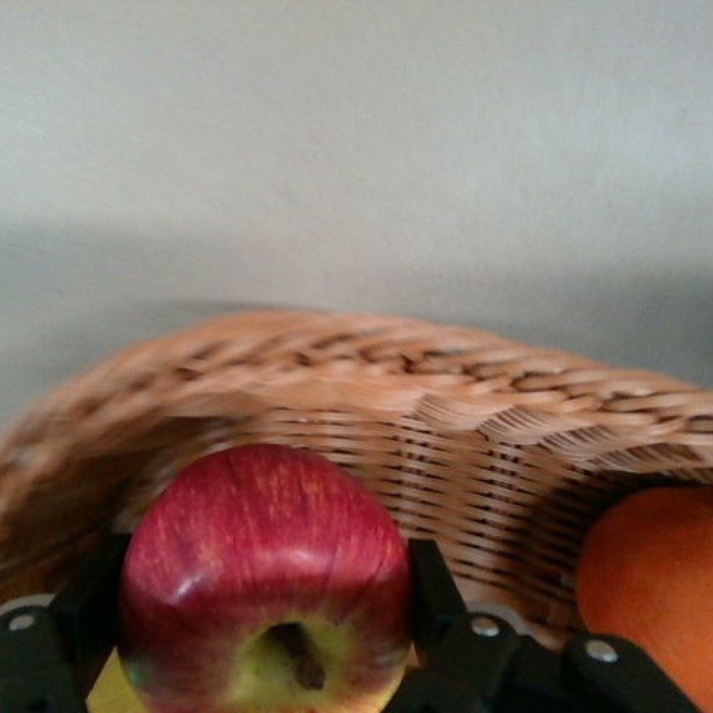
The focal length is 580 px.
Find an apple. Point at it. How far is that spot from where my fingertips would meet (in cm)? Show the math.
Where the fingertips would meet: at (270, 580), depth ≈ 16.4 cm
Apple: at (266, 572), depth ≈ 12.5 cm
Forward = object depth − fingertip depth = 12.5 − 16.4 = -3.9 cm
Right of the fingertips ≈ 0.2 cm
Down from the fingertips ≈ -1.7 cm
Distance = √(forward² + right² + down²) = √((-3.9)² + 0.2² + (-1.7)²) = 4.3 cm
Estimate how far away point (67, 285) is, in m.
0.206
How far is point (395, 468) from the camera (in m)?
0.213
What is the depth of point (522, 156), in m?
0.192
